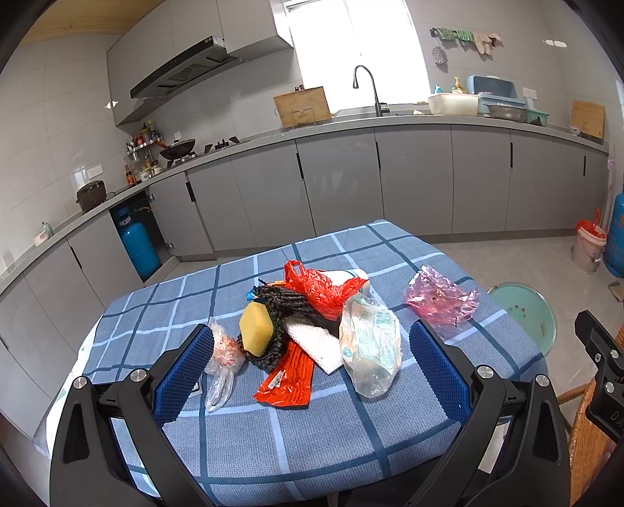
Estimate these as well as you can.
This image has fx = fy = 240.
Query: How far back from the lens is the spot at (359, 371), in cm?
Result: 24.1 centimetres
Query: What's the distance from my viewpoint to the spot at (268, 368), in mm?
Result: 296 millimetres
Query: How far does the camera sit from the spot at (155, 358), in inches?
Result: 14.2 inches
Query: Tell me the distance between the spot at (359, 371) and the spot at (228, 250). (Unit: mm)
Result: 1620 millimetres
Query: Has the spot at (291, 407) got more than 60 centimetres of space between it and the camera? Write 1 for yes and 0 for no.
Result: 0
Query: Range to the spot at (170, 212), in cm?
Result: 163.2 centimetres
